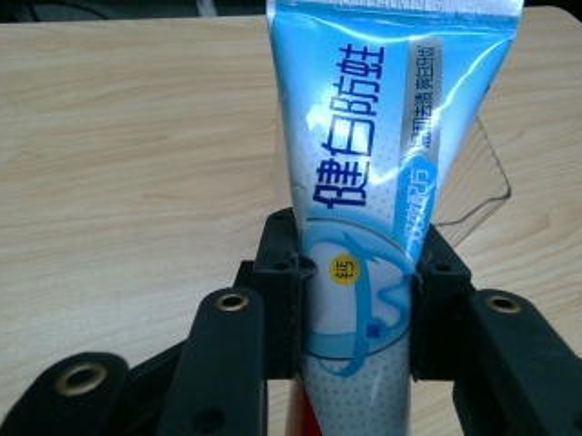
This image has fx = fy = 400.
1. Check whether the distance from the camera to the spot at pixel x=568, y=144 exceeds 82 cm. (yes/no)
No
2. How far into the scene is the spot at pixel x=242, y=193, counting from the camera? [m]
0.308 m
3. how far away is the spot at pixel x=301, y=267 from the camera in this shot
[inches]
3.3 in
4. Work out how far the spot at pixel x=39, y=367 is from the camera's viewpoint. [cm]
22.1 cm
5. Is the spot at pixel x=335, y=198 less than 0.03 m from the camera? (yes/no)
No
